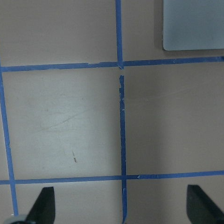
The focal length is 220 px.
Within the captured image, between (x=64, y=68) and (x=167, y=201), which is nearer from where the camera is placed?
(x=64, y=68)

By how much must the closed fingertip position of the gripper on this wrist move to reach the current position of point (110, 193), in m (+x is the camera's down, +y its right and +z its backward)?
(0.121, -0.009, -0.318)

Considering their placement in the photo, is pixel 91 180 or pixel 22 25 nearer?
pixel 22 25

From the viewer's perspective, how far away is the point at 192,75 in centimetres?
43.9

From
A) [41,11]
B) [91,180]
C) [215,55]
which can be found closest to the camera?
[41,11]

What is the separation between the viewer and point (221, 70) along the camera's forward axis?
0.439m

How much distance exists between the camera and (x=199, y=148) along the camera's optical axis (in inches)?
18.37

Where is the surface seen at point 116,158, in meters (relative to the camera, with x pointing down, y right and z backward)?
(0.101, 0.009, -0.465)

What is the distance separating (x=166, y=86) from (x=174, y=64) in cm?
4.4

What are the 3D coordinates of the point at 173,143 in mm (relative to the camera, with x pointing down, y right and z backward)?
(67, 129, -463)

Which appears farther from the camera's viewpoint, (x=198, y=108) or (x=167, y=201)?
(x=167, y=201)

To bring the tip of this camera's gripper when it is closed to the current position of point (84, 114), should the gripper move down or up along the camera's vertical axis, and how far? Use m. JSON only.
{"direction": "up", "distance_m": 0.053}

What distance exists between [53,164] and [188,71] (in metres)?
0.339

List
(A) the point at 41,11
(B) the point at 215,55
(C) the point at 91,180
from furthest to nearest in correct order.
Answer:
(C) the point at 91,180, (B) the point at 215,55, (A) the point at 41,11

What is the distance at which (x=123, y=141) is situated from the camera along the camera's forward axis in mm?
458

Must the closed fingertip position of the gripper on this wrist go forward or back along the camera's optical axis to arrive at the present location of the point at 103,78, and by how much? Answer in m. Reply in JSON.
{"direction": "forward", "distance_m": 0.272}

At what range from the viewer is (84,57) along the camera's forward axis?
42.4 centimetres

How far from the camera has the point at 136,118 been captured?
17.73 inches

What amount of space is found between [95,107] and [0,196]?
292 mm

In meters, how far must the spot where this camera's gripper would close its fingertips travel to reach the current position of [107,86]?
0.297

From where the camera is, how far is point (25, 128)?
0.445 meters

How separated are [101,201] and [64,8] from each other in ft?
1.340

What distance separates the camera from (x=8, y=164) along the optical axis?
457mm

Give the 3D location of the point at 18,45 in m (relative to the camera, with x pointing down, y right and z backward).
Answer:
(-0.130, -0.182, -0.414)

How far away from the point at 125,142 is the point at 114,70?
151 millimetres

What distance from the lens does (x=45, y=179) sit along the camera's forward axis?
0.467 m

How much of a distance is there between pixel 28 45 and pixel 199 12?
0.331 metres
